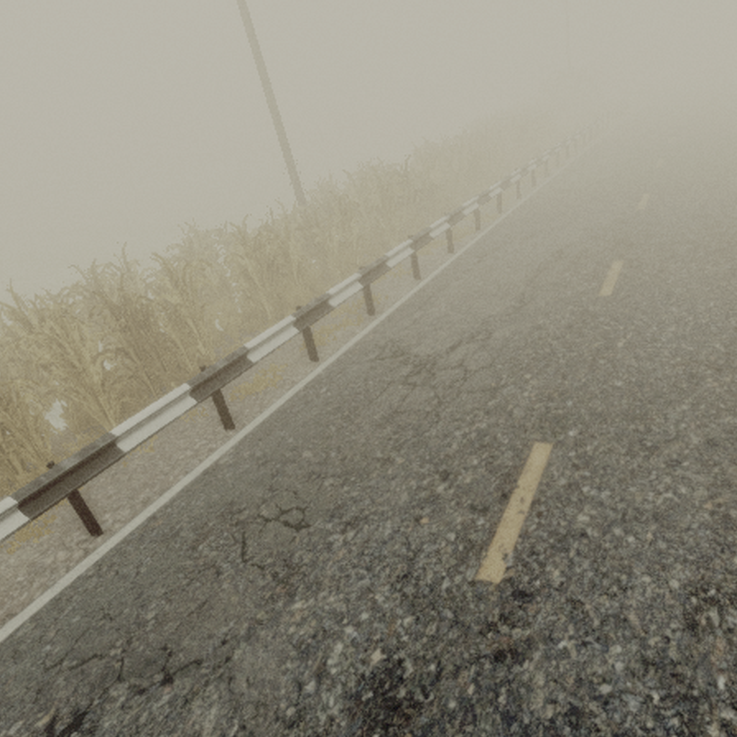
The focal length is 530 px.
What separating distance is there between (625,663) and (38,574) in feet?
17.1

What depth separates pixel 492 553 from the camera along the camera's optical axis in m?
3.82

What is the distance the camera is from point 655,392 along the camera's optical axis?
210 inches

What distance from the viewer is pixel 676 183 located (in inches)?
560

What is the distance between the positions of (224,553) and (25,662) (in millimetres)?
1553

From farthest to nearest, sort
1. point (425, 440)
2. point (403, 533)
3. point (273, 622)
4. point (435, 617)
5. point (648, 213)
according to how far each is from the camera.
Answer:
point (648, 213) > point (425, 440) > point (403, 533) > point (273, 622) > point (435, 617)

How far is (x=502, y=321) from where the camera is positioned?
7.90 meters

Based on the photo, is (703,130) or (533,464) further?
(703,130)

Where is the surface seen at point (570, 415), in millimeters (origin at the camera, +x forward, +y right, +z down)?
(5267, 2105, 497)

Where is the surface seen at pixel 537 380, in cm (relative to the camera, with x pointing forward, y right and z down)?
(606, 201, 16)

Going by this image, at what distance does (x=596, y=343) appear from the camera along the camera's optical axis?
662cm

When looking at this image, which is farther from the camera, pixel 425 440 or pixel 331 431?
pixel 331 431

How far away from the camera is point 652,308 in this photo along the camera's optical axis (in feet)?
23.8

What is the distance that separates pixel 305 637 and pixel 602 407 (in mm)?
3684

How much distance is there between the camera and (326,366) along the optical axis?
796 centimetres

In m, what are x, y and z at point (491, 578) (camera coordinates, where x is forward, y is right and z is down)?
(3.61, 0.89, 1.52)

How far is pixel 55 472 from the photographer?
4.93m

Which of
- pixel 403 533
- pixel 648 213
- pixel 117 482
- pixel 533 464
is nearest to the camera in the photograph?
pixel 403 533

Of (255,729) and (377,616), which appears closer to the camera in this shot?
(255,729)

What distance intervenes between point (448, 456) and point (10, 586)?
434 centimetres

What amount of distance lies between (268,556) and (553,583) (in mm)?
2313

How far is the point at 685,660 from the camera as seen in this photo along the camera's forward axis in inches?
109
